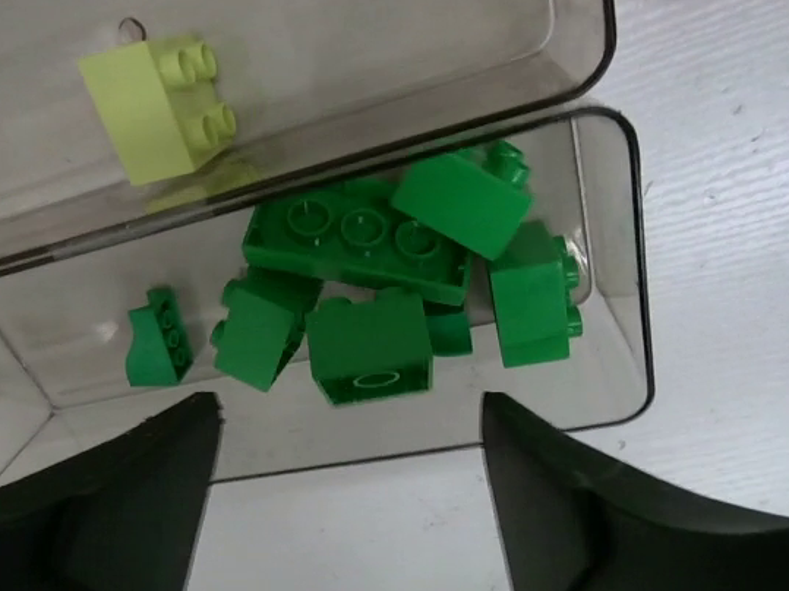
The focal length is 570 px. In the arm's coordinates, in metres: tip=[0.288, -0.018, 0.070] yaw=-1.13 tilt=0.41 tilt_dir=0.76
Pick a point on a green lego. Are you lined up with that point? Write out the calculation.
Green lego: pixel (167, 125)
Where the gripper would land: (350, 388)
Gap right in the image ≈ -0.047 m
Gap up in the image ≈ 0.065 m
Image right, in the arm's axes = (cos(yaw), sin(yaw)) = (cos(-1.13), sin(-1.13)) = (0.427, -0.904)
Image up, in the arm's axes = (-sin(yaw), cos(yaw)) = (0.904, 0.427)
Move = gap right × image right + gap up × image up = -0.047 × (0.427, -0.904) + 0.065 × (0.904, 0.427) = (0.039, 0.070) m
New position = tip + move = (0.288, -0.018) + (0.039, 0.070) = (0.327, 0.052) m
Length of the move = √(0.039² + 0.070²) = 0.080 m
Lined up (within 0.02 m)? 0.080 ≥ 0.02, so no
